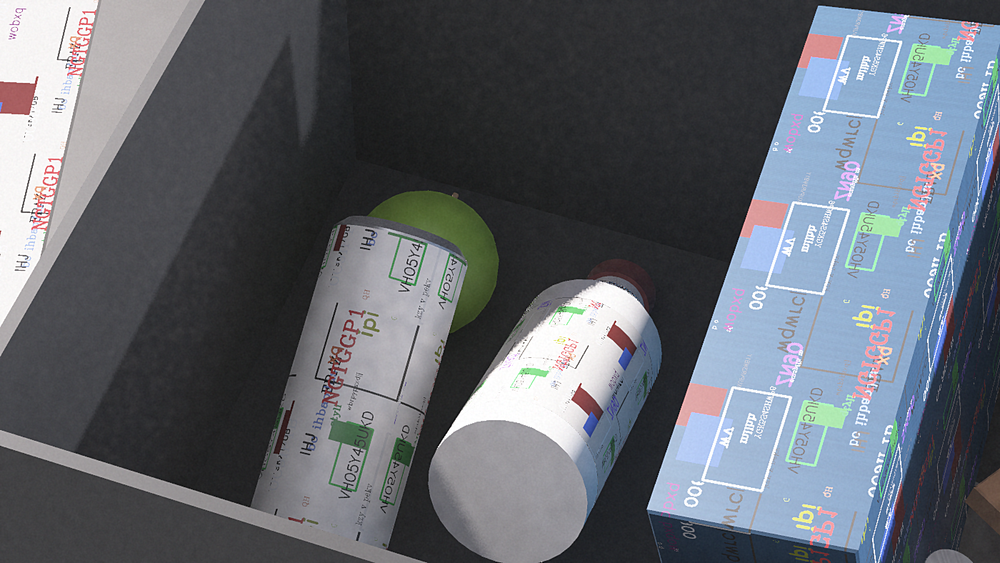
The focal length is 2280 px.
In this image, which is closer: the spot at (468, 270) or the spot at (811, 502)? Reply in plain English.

The spot at (811, 502), it seems.

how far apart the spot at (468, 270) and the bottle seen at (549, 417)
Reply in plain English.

Around 13.0cm.

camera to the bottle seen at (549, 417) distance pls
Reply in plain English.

About 79.1cm from the camera.

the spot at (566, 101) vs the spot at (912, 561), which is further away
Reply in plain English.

The spot at (566, 101) lies farther out.

